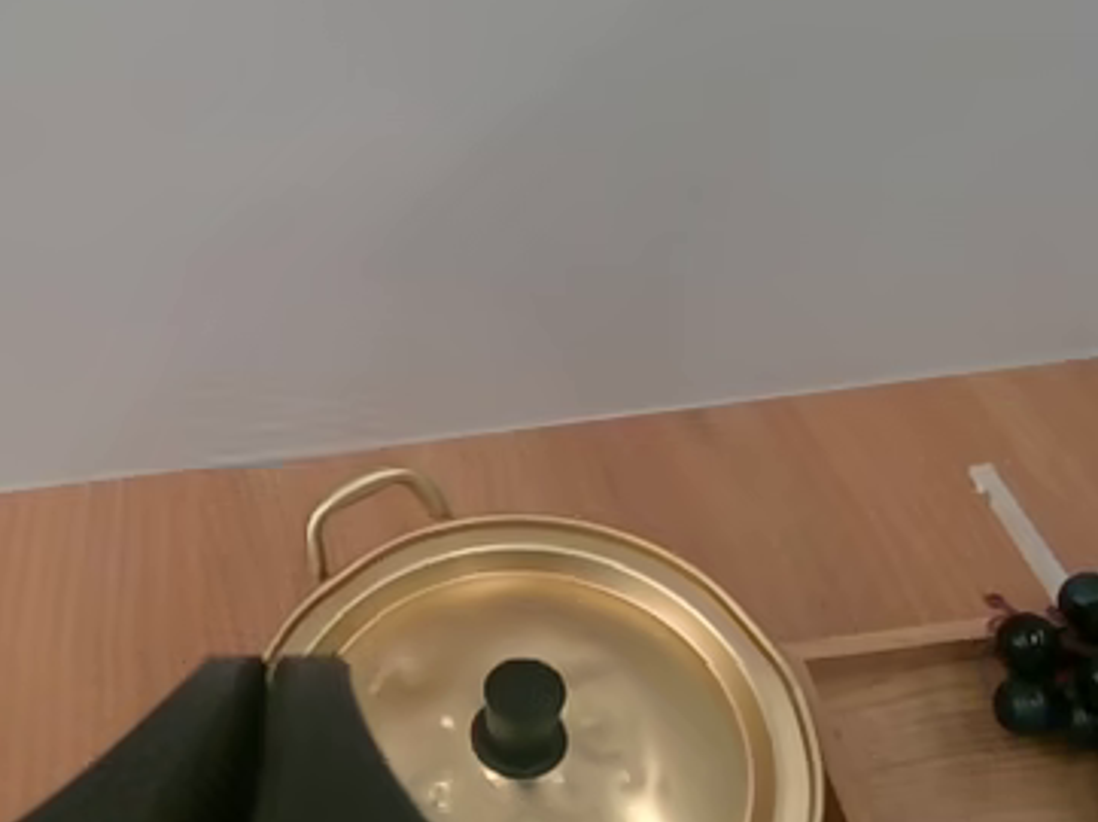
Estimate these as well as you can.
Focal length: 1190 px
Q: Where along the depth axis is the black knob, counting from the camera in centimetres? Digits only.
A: 32.6
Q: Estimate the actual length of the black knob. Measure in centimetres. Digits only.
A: 3.4
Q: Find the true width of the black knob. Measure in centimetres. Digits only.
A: 2.4
